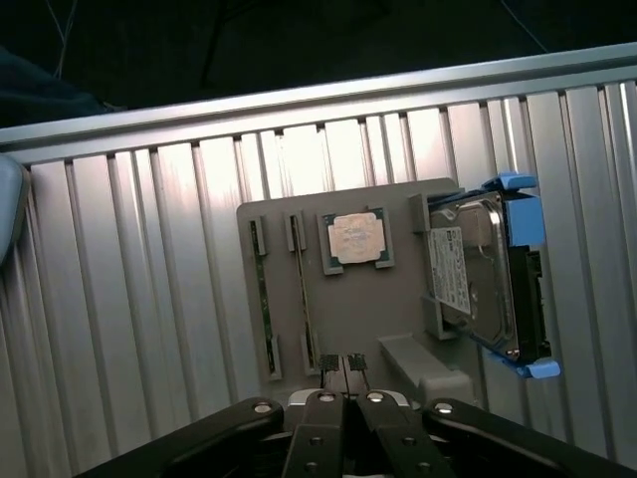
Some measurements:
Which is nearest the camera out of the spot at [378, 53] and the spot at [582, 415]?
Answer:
the spot at [582, 415]
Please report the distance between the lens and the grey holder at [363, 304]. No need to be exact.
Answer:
14 inches
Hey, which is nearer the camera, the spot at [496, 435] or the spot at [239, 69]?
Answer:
the spot at [496, 435]
